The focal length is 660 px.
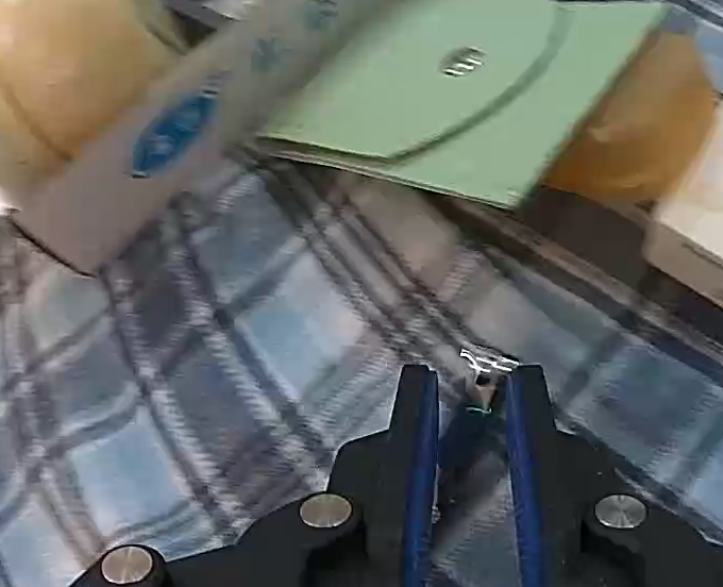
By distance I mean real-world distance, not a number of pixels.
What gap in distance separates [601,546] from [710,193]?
8.4 centimetres

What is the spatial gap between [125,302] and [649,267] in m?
0.137

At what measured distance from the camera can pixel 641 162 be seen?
0.120 m

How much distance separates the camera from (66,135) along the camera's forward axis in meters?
0.150

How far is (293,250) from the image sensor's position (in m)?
0.166

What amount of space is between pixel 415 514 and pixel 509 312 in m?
0.073

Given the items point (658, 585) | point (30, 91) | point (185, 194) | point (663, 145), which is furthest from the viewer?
point (185, 194)

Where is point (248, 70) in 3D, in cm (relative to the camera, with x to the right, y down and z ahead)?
(-3.2, -6.0, 17.1)

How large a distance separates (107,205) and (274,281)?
0.051 m

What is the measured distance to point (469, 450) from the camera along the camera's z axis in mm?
136

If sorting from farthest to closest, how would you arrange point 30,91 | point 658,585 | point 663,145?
point 30,91 → point 663,145 → point 658,585

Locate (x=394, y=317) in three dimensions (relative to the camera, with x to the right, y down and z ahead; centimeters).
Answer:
(0.8, 0.6, 15.3)

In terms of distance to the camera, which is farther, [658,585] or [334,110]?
[334,110]

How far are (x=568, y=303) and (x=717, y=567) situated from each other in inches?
3.30

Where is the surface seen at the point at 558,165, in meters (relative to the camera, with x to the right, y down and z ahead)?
(0.040, -0.026, 0.127)

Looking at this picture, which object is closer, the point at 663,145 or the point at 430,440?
the point at 430,440

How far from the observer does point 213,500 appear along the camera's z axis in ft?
0.478

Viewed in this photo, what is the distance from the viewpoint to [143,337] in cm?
16.8

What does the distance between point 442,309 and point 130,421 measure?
0.277 ft

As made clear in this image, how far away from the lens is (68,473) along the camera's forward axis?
0.510 feet

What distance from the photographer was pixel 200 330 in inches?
6.45

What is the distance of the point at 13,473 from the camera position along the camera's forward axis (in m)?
0.162

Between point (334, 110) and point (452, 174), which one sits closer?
point (452, 174)
